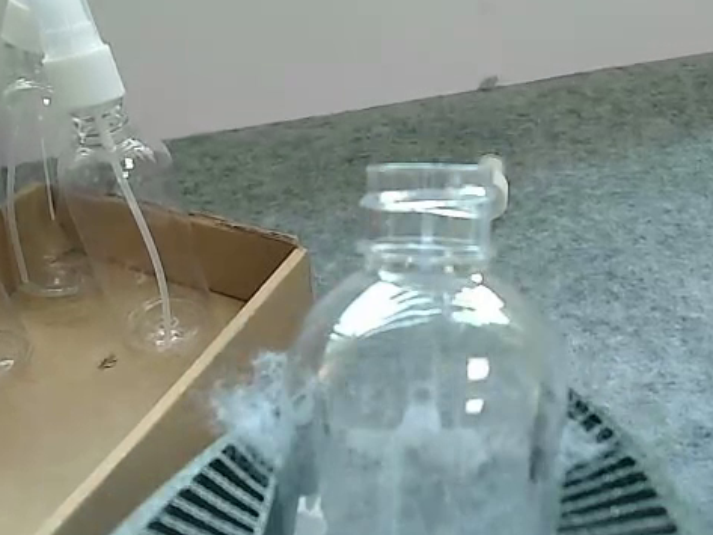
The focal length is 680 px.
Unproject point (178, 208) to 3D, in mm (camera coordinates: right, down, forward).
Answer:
(-69, -23, 267)

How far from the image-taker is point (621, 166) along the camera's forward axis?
1.285 feet

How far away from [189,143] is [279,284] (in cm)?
21.6

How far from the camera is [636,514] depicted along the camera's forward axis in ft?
0.30

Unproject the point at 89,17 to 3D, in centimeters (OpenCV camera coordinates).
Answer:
(-8.7, -8.1, 22.6)

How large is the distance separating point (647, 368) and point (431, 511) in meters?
0.20

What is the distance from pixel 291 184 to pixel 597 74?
241 mm

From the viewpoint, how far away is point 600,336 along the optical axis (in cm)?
28.5

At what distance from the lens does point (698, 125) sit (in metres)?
0.42

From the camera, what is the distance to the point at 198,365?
22.7cm

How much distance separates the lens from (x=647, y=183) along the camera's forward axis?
37.8cm

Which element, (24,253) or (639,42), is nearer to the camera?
(24,253)

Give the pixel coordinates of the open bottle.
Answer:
(427,395)

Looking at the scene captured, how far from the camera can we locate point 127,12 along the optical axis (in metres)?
0.40

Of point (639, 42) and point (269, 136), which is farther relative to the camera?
point (639, 42)

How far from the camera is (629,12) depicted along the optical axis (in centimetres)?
47.8

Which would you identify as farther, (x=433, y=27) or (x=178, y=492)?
(x=433, y=27)

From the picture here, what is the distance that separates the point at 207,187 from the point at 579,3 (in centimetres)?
27.7
